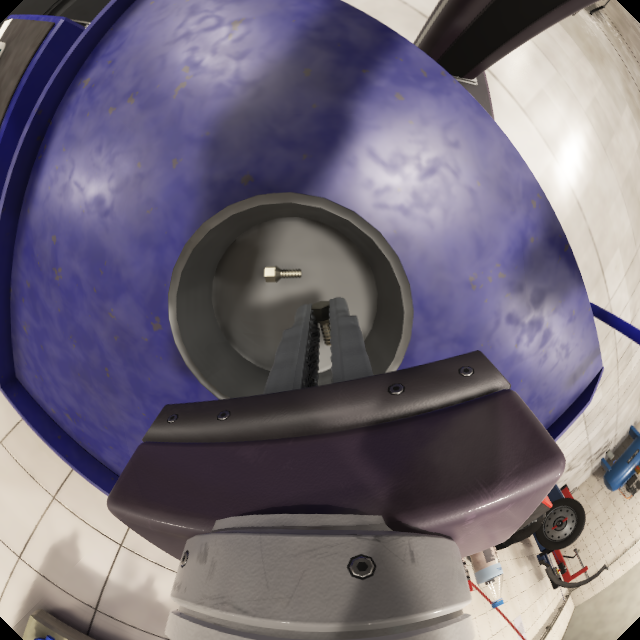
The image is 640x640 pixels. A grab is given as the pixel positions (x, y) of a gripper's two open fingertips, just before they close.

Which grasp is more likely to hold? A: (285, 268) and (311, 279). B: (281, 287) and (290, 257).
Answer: B

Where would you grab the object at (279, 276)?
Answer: [[281, 291], [287, 253]]

